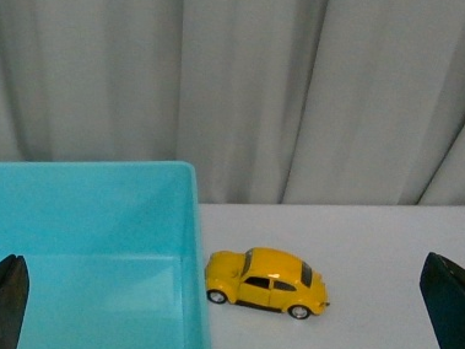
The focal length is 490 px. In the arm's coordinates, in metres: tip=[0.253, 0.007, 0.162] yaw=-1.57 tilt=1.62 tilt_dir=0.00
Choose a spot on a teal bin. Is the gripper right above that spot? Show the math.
Teal bin: pixel (193, 221)
Where the gripper would land: below the picture
Gap right in the picture ≈ 0.011 m
Gap up in the picture ≈ 0.223 m
Picture right, in the arm's axes = (cos(yaw), sin(yaw)) = (cos(-1.57), sin(-1.57)) = (0.001, -1.000)
Picture up, in the arm's axes = (-sin(yaw), cos(yaw)) = (1.000, 0.001)
Move = gap right × picture right + gap up × picture up = 0.011 × (0.001, -1.000) + 0.223 × (1.000, 0.001) = (0.223, -0.011) m
New position = tip + move = (0.253, 0.007) + (0.223, -0.011) = (0.476, -0.004) m
Distance to move = √(0.223² + (-0.011)²) = 0.223 m
Lined up (within 0.02 m)? 0.223 ≥ 0.02, so no
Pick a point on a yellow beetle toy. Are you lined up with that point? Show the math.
Yellow beetle toy: pixel (268, 280)
Where the gripper would land: below the picture
Gap right in the picture ≈ 0.075 m
Gap up in the picture ≈ 0.229 m
Picture right, in the arm's axes = (cos(yaw), sin(yaw)) = (cos(-1.57), sin(-1.57)) = (0.001, -1.000)
Picture up, in the arm's axes = (-sin(yaw), cos(yaw)) = (1.000, 0.001)
Move = gap right × picture right + gap up × picture up = 0.075 × (0.001, -1.000) + 0.229 × (1.000, 0.001) = (0.229, -0.075) m
New position = tip + move = (0.253, 0.007) + (0.229, -0.075) = (0.482, -0.068) m
Distance to move = √(0.229² + (-0.075)²) = 0.241 m
Lined up (within 0.02 m)? 0.241 ≥ 0.02, so no
